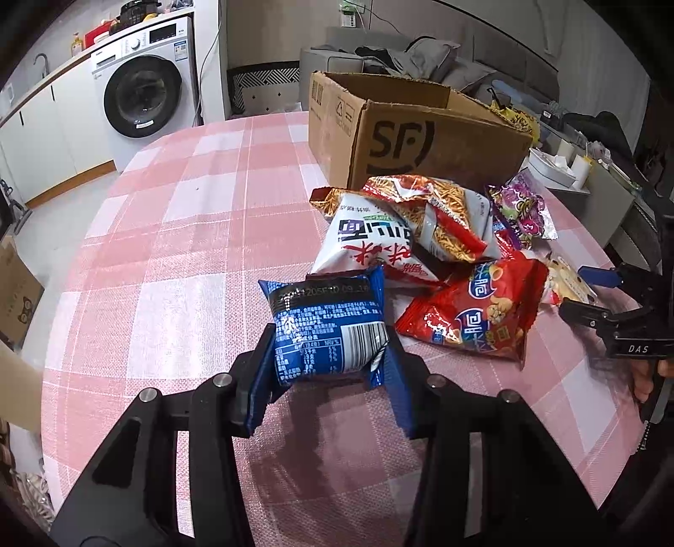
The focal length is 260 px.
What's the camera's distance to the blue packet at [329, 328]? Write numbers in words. Twelve centimetres.
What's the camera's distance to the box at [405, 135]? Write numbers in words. Twenty centimetres.
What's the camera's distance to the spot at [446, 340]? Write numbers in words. Sixteen centimetres.
